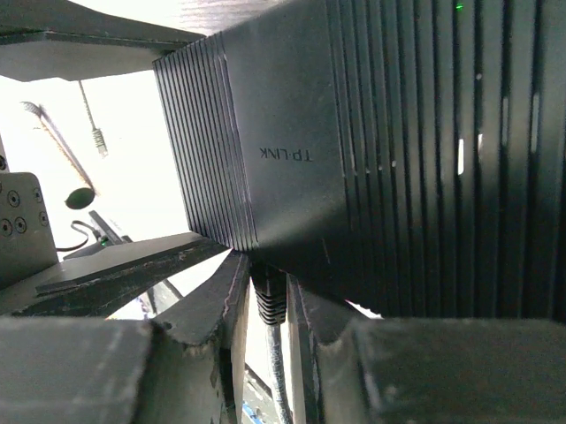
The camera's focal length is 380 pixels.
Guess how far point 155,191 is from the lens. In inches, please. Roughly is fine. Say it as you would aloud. eleven inches
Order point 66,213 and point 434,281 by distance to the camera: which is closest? point 434,281
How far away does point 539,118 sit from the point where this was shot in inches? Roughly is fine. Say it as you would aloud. two inches
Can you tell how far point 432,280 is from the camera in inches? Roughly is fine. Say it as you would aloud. three inches
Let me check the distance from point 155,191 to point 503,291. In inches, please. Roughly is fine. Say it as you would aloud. ten inches
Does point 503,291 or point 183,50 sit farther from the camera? point 183,50
